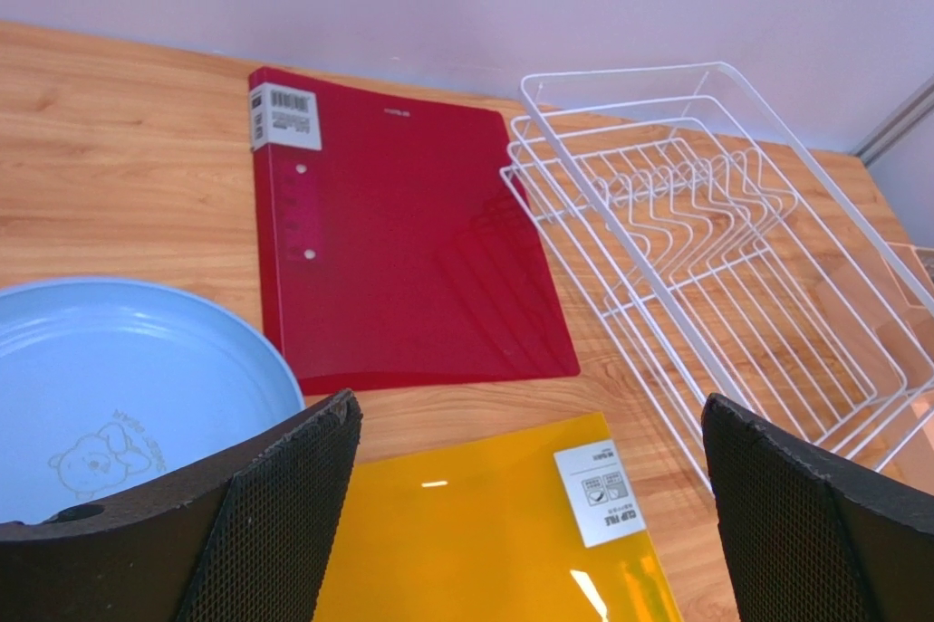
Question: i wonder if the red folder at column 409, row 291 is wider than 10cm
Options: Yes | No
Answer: Yes

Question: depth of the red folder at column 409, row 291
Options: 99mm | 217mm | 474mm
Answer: 474mm

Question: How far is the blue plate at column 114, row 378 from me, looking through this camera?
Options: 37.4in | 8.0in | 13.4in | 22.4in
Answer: 13.4in

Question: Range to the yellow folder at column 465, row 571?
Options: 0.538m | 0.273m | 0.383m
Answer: 0.383m

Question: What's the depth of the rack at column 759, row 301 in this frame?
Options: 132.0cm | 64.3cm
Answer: 64.3cm

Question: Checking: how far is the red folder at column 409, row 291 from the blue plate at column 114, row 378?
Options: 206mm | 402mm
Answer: 206mm

